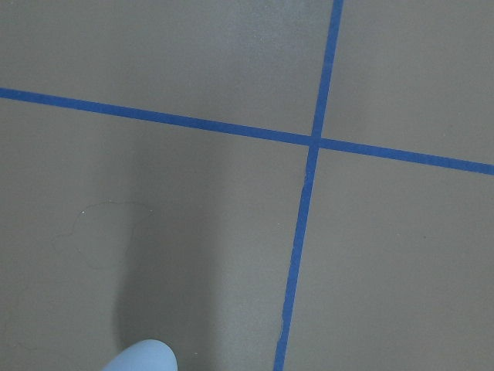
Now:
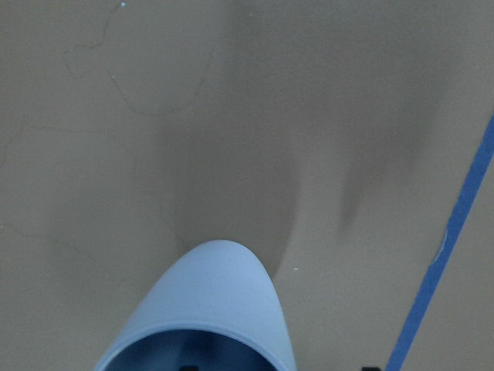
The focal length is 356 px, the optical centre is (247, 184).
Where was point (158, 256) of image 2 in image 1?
[110, 353]
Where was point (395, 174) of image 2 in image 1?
[245, 287]
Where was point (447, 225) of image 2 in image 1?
[282, 314]
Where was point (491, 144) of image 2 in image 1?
[296, 264]
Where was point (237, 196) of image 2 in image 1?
[155, 310]
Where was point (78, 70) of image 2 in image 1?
[59, 248]
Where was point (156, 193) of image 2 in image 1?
[106, 314]
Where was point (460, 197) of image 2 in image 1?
[286, 296]
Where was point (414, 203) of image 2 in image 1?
[260, 303]
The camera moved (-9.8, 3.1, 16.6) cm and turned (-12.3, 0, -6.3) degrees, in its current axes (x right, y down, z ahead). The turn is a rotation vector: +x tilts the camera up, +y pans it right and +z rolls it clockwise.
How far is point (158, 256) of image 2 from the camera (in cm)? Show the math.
Match in image 1: (110, 353)
Lens distortion: small
Without the rotation = (110, 353) rotated by (12.3, 0, 6.3) degrees = (107, 252)
Shift in x = 107 − 158 = -51 px
Pixels from centre = 107 − 247 = -140 px
Depth = (focal length × move right − pixels from centre × move ahead) ÷ shift = (356 × (-9.8) − (-140) × 16.6) ÷ (-51) = (-3488.8 − (-2324)) ÷ (-51) = -1164.8 ÷ (-51) = 22.8 cm
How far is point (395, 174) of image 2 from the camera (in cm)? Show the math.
Match in image 1: (245, 287)
Lens distortion: small
Without the rotation = (245, 287) rotated by (12.3, 0, 6.3) degrees = (238, 207)
Shift in x = 238 − 395 = -157 px
Pixels from centre = 238 − 247 = -9 px
Depth = (focal length × move right − pixels from centre × move ahead) ÷ shift = (356 × (-9.8) − (-9) × 16.6) ÷ (-157) = (-3488.8 − (-149.4)) ÷ (-157) = -3339.4 ÷ (-157) = 21.3 cm
